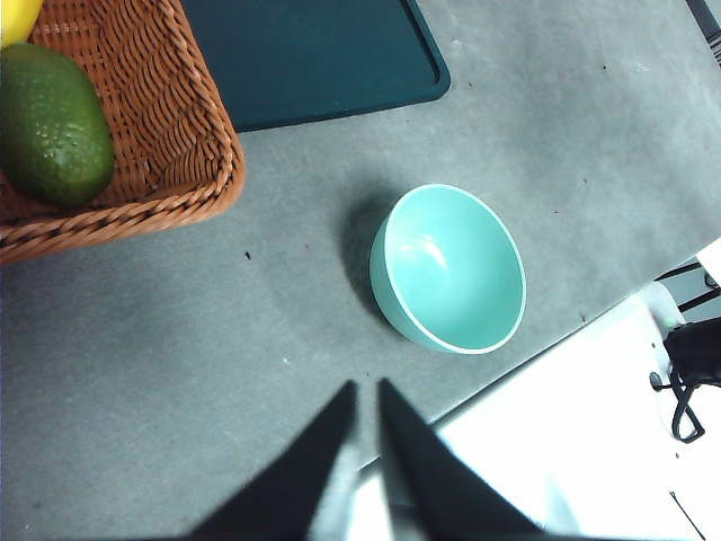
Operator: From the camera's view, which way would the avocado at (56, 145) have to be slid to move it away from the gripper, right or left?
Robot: left
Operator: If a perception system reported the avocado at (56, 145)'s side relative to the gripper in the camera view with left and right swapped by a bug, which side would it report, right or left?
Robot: right
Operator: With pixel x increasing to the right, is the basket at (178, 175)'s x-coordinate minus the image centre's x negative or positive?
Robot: negative
